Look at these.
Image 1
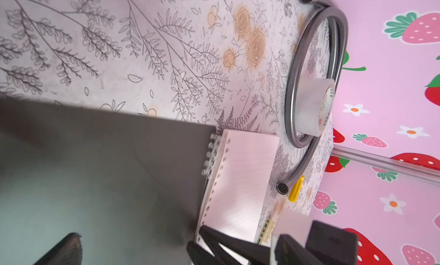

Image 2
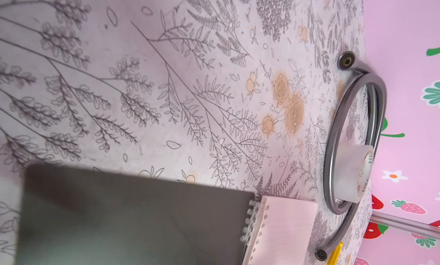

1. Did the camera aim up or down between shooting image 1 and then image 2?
up
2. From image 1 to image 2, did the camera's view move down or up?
up
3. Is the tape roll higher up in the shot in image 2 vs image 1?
no
